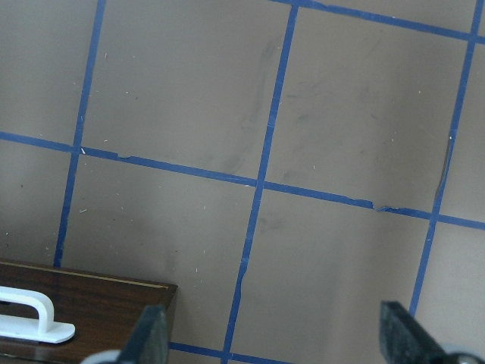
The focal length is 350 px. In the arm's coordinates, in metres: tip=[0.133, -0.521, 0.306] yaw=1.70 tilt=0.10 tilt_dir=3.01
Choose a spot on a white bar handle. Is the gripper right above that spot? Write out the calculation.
White bar handle: pixel (44, 330)
Going straight down, the gripper lands at: (249, 225)
Gap right in the picture ~ -0.194 m
Gap up in the picture ~ -0.073 m
Picture right, in the arm's axes = (cos(yaw), sin(yaw)) = (cos(1.70), sin(1.70)) = (-0.129, 0.992)
Picture up, in the arm's axes = (-sin(yaw), cos(yaw)) = (-0.992, -0.129)
Move = gap right * picture right + gap up * picture up = -0.194 * (-0.129, 0.992) + (-0.073) * (-0.992, -0.129) = (0.097, -0.183) m
New position = tip + move = (0.133, -0.521) + (0.097, -0.183) = (0.230, -0.704) m
Length of the move = sqrt(0.097**2 + (-0.183)**2) = 0.207 m
Lined up (within 0.02 m)? 0.207 >= 0.02, so no
